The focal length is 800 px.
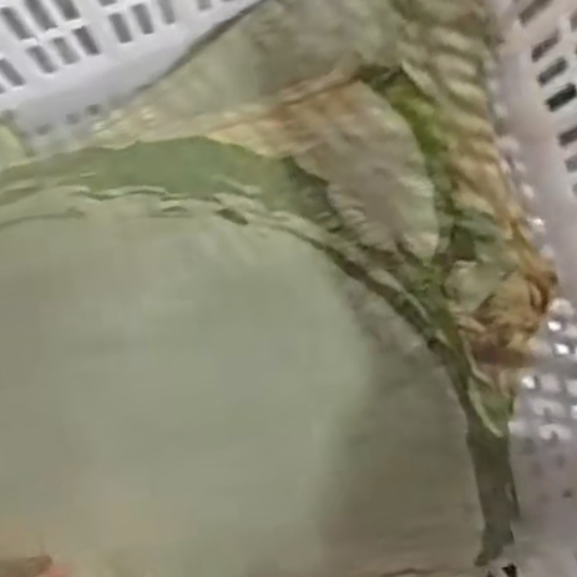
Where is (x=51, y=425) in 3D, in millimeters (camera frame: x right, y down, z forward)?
(-189, 110, 614)

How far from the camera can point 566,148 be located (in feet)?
2.125

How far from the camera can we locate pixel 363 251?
2.068 ft

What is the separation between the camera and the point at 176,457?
62.6cm

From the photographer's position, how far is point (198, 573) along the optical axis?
615 millimetres

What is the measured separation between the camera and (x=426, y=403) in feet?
2.047

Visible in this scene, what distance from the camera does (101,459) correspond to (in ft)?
2.009

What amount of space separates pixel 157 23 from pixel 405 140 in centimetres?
21.1

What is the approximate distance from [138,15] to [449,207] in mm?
277

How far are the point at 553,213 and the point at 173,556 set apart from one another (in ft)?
1.318

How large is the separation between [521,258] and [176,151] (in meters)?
0.267

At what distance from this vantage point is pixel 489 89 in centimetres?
68.7

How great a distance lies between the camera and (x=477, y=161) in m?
0.650

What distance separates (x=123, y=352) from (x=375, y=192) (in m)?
0.229

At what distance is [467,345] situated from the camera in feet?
2.060

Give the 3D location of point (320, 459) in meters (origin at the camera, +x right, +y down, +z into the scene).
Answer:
(0.024, 0.133, 0.630)

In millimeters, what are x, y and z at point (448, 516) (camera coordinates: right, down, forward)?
(116, 172, 621)

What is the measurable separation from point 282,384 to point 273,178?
0.160m
